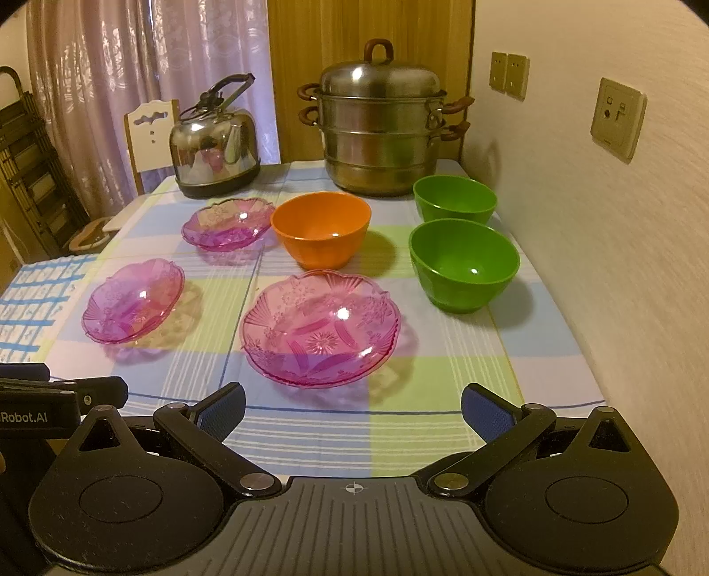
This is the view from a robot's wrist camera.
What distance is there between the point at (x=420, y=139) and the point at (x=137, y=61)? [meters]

Around 1.711m

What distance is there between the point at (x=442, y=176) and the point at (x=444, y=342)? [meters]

Around 0.343m

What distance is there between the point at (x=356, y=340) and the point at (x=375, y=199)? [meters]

Around 0.379m

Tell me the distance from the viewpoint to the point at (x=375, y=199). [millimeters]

Around 667mm

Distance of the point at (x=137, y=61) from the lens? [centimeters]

Around 112.6cm

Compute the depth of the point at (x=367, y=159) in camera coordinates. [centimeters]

Around 61.2cm

